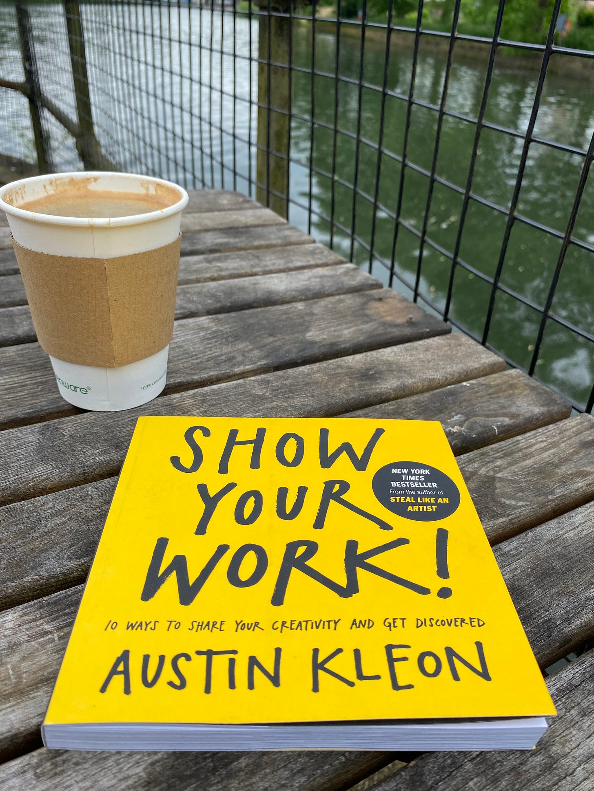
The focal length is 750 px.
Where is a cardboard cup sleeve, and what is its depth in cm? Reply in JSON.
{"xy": [101, 304], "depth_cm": 35.6}
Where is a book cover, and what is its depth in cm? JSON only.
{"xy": [295, 583], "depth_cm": 28.8}
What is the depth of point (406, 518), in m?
0.318
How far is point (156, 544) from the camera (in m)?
0.302
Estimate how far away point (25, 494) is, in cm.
35.2
